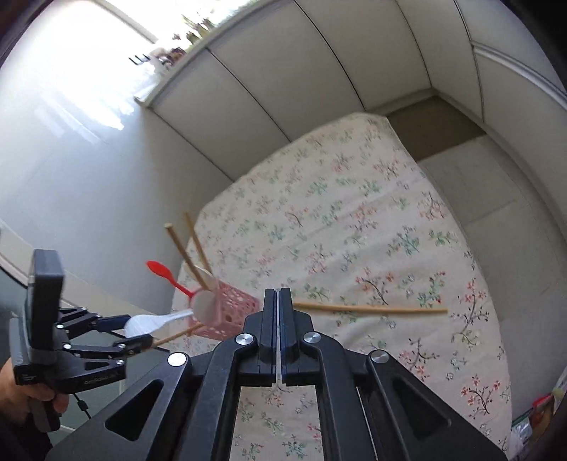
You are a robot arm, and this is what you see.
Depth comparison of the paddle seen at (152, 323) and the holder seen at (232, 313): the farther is the holder.
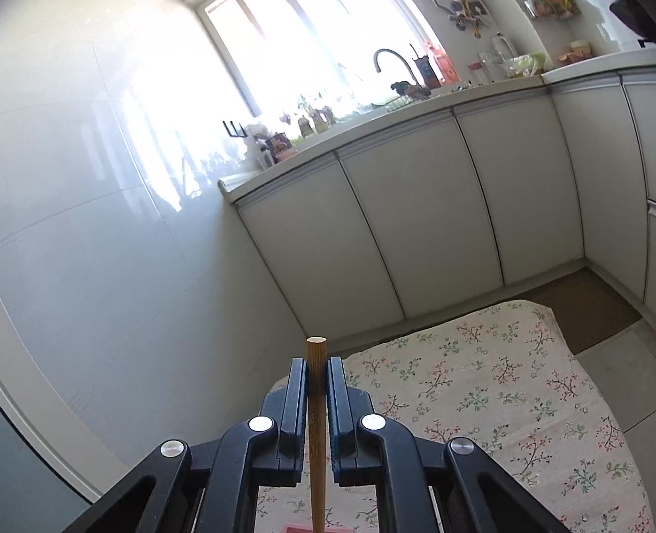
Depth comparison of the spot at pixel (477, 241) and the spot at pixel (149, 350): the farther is the spot at pixel (477, 241).
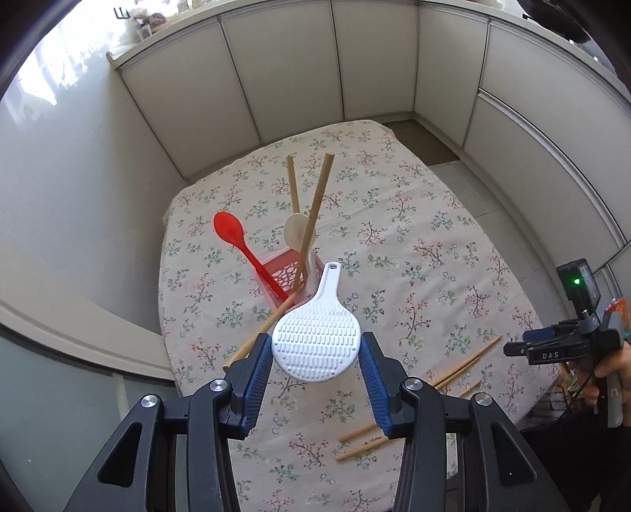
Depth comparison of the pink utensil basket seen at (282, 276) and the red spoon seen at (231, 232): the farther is the pink utensil basket.
